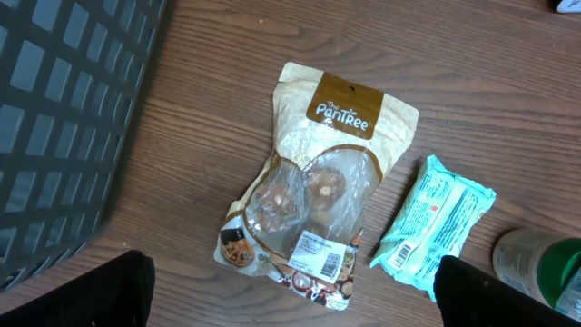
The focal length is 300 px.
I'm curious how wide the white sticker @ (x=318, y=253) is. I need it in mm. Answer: Maybe 46mm.
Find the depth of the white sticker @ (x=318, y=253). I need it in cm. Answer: Its depth is about 27.8cm.
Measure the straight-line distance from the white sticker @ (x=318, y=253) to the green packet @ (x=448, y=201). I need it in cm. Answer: roughly 13.8cm
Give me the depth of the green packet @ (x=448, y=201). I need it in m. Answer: Somewhere near 0.288m.
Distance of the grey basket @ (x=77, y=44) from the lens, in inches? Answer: It's roughly 7.5in from the lens.
